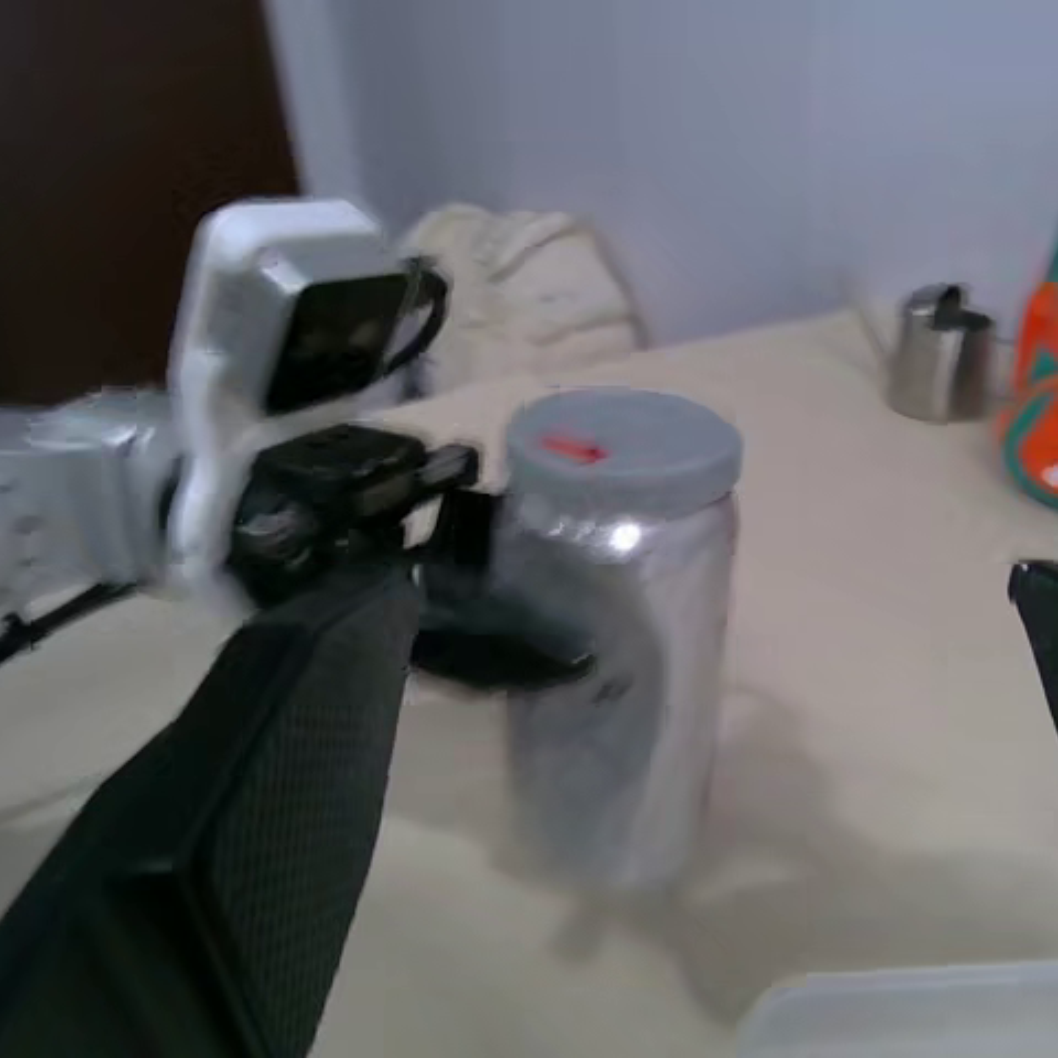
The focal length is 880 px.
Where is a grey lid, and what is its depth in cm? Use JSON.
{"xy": [600, 450], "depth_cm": 22.0}
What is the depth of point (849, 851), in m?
0.31
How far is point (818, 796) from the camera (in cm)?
33.3
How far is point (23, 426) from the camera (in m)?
0.24
